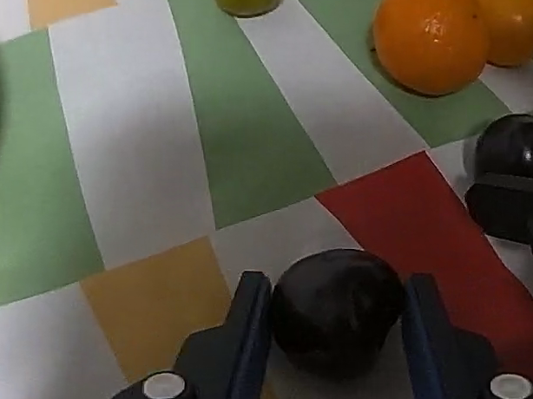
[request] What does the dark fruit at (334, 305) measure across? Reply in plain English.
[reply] The dark fruit at (334, 305) has a width of 0.026 metres.
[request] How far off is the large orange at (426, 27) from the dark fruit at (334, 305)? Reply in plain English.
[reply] Between the dark fruit at (334, 305) and the large orange at (426, 27), the distance is 0.091 metres.
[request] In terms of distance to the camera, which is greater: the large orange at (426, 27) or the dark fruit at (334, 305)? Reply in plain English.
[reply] Measured from the camera, the farther of the large orange at (426, 27) and the dark fruit at (334, 305) is the large orange.
